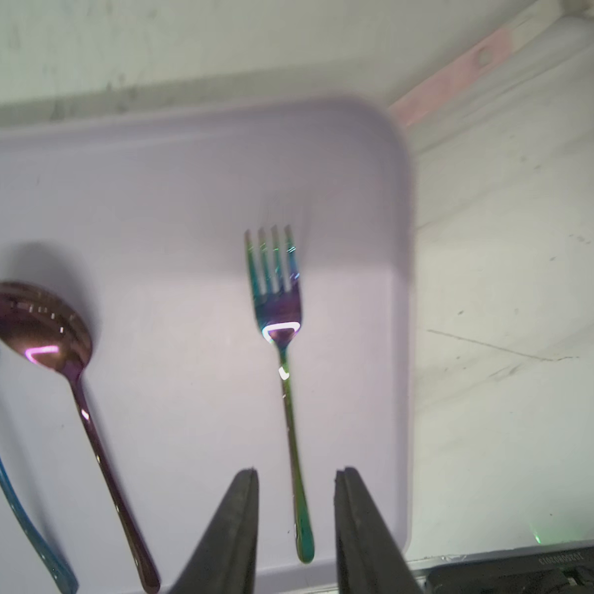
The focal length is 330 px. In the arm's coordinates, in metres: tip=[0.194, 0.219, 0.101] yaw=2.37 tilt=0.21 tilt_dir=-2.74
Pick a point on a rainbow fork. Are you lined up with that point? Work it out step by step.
Rainbow fork: at (279, 314)
Going straight down, the gripper lands at: (291, 355)
Gap right in the image: about -0.006 m
Gap up in the image: about 0.022 m
Image right, in the arm's axes = (cos(yaw), sin(yaw)) = (cos(2.37), sin(2.37)) = (-0.717, 0.697)
Image up, in the arm's axes = (-sin(yaw), cos(yaw)) = (-0.697, -0.717)
Move = gap right * image right + gap up * image up = -0.006 * (-0.717, 0.697) + 0.022 * (-0.697, -0.717) = (-0.011, -0.020) m
Goal = tip + move = (0.194, 0.219) + (-0.011, -0.020) = (0.183, 0.199) m
Length of the move = sqrt((-0.011)^2 + (-0.020)^2) = 0.023 m
Lined up (within 0.02 m)? 0.023 >= 0.02, so no
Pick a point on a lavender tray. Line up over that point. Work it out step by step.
Lavender tray: at (145, 169)
Going straight down, the gripper lands at: (291, 355)
Gap right in the image: about -0.064 m
Gap up in the image: about 0.086 m
Image right, in the arm's axes = (cos(yaw), sin(yaw)) = (cos(2.37), sin(2.37)) = (-0.717, 0.697)
Image up, in the arm's axes = (-sin(yaw), cos(yaw)) = (-0.697, -0.717)
Move = gap right * image right + gap up * image up = -0.064 * (-0.717, 0.697) + 0.086 * (-0.697, -0.717) = (-0.014, -0.106) m
Goal = tip + move = (0.194, 0.219) + (-0.014, -0.106) = (0.180, 0.113) m
Length of the move = sqrt((-0.014)^2 + (-0.106)^2) = 0.107 m
Lined up to begin with (within 0.02 m)? 0.107 >= 0.02, so no
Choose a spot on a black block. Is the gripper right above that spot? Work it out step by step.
Black block: at (556, 566)
Going straight down, the gripper lands at: (291, 355)
Gap right in the image: about 0.197 m
Gap up in the image: about -0.168 m
Image right, in the arm's axes = (cos(yaw), sin(yaw)) = (cos(2.37), sin(2.37)) = (-0.717, 0.697)
Image up, in the arm's axes = (-sin(yaw), cos(yaw)) = (-0.697, -0.717)
Move = gap right * image right + gap up * image up = 0.197 * (-0.717, 0.697) + (-0.168) * (-0.697, -0.717) = (-0.024, 0.258) m
Goal = tip + move = (0.194, 0.219) + (-0.024, 0.258) = (0.170, 0.477) m
Length of the move = sqrt((-0.024)^2 + 0.258^2) = 0.259 m
Lined up (within 0.02 m)? 0.259 >= 0.02, so no
